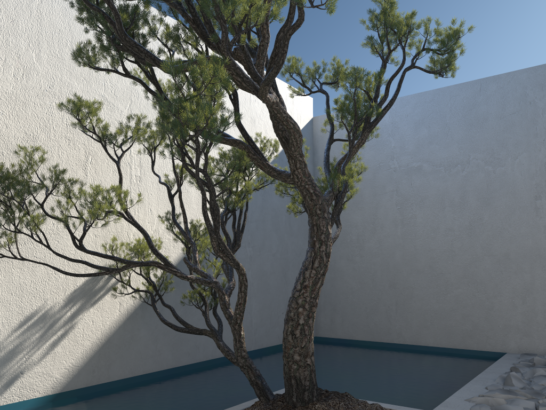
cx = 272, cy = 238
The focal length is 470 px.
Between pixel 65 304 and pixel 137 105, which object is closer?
pixel 65 304

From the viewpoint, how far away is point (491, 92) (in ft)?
15.6

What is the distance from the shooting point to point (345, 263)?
5.62 m

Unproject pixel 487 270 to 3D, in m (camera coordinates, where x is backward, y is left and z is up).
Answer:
(-4.70, -2.14, -0.31)

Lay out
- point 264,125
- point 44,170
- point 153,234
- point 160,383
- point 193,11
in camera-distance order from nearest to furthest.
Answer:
point 193,11 → point 44,170 → point 160,383 → point 153,234 → point 264,125

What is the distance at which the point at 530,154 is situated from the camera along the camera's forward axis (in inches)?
178

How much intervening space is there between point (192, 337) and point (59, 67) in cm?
234

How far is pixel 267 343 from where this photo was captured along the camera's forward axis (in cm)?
501

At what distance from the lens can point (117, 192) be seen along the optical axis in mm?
2480

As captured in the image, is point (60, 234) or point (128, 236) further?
point (128, 236)

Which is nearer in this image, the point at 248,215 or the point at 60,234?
the point at 60,234

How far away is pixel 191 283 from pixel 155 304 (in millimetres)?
322

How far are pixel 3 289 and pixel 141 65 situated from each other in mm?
1595

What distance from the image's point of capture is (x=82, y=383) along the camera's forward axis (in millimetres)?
3265

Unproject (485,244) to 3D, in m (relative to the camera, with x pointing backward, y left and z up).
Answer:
(-4.72, -2.13, -0.06)

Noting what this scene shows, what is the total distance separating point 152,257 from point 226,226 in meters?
1.13

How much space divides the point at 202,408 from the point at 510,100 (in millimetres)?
4069

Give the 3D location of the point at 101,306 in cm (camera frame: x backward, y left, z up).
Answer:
(-341, 124, -49)

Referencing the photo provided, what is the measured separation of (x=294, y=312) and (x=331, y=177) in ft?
2.57

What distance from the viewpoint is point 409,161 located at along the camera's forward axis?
5.23 meters

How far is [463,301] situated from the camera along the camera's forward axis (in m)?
4.82

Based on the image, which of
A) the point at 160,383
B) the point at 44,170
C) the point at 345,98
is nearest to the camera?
the point at 345,98

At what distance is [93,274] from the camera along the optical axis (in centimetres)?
264
